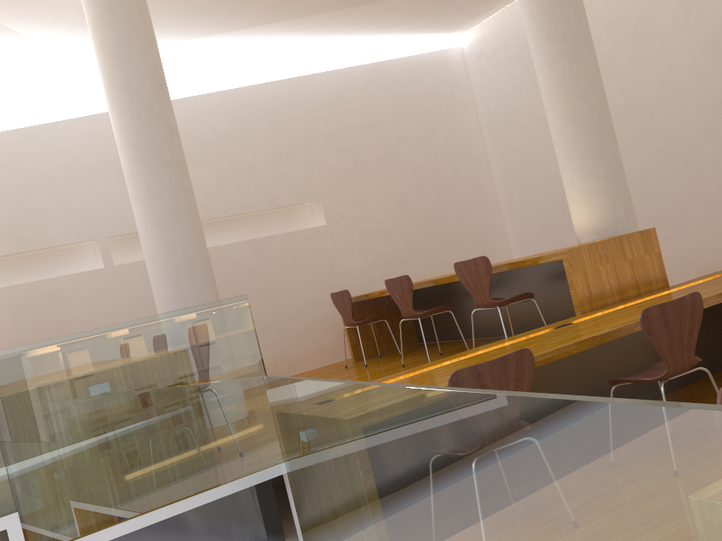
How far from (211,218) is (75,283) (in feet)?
4.42

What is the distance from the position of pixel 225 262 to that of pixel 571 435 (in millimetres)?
6056

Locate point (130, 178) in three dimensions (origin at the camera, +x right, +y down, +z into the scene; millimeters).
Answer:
(-1556, -623, 5135)

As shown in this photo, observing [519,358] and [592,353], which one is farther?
[592,353]

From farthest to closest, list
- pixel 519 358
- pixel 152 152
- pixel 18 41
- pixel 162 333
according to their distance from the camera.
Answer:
1. pixel 18 41
2. pixel 152 152
3. pixel 162 333
4. pixel 519 358

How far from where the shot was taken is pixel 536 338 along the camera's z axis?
12.1 feet

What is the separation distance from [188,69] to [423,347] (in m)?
3.52

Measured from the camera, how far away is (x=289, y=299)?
741 cm

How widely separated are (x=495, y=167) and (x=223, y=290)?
351 cm

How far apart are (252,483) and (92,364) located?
0.85m

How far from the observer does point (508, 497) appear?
1.62 m

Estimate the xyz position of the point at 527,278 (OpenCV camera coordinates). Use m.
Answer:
(1.28, 0.06, 5.76)

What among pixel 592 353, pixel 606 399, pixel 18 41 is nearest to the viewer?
pixel 606 399

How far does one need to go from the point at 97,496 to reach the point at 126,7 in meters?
3.47

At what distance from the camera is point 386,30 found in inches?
311

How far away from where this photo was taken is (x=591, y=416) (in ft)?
4.28

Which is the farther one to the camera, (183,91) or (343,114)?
(343,114)

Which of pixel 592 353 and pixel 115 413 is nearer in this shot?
pixel 115 413

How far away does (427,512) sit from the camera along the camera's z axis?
6.69ft

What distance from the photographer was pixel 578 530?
1.41m

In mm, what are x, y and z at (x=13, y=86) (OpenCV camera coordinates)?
(-3023, -1599, 6666)

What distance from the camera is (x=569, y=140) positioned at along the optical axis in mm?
5176

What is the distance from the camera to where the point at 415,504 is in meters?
2.10
